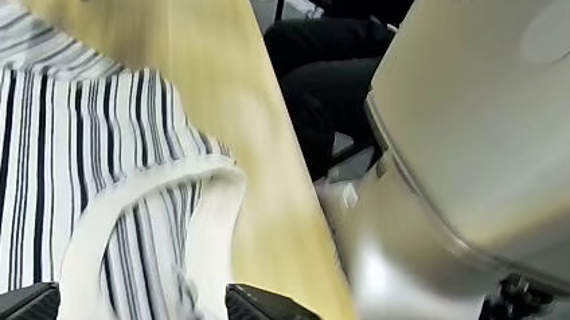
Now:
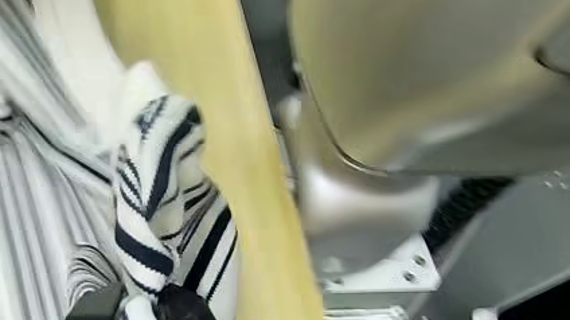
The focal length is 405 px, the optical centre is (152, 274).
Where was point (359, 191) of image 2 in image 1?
[416, 290]
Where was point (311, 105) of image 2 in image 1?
[372, 187]
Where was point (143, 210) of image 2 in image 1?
moved
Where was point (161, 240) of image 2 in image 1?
moved
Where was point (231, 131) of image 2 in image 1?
[278, 195]
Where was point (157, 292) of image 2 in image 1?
moved
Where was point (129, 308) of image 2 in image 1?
moved
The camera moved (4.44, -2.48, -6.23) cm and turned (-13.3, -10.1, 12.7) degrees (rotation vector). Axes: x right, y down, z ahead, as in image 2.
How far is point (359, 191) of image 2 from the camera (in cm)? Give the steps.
In image 1: (416, 290)
Lens distortion: small
With the camera's turn undone = (416, 290) rotated by (13.3, 10.1, -12.7) degrees = (530, 111)
Parallax in x = 530 − 359 = 171 px
Pixels from centre = 530 − 152 = 378 px
Depth = (focal length × move right − pixels from centre × move ahead) / parallax = (405 × 4.44 − 378 × (-6.23)) / 171 = (1798.2 − (-2354.94)) / 171 = 4153.14 / 171 = 24.3 cm
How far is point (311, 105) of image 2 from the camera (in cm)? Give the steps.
In image 1: (372, 187)
Lens distortion: small
With the camera's turn undone = (372, 187) rotated by (13.3, 10.1, -12.7) degrees = (462, -6)
Parallax in x = 462 − 311 = 151 px
Pixels from centre = 462 − 152 = 310 px
Depth = (focal length × move right − pixels from centre × move ahead) / parallax = (405 × 4.44 − 310 × (-6.23)) / 151 = (1798.2 − (-1931.3)) / 151 = 3729.5 / 151 = 24.7 cm
